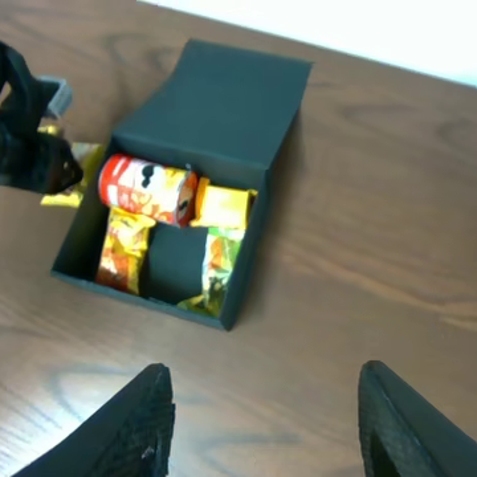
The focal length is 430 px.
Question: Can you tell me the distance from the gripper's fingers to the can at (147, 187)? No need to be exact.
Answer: The gap is 44 centimeters.

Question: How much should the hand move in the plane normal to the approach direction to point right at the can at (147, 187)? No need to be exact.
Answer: Move the gripper 13 centimeters to the left and 8 centimeters down.

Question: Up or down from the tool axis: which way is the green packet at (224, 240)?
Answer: The gripper should go down.

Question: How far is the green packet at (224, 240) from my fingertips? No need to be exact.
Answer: roughly 43 centimeters

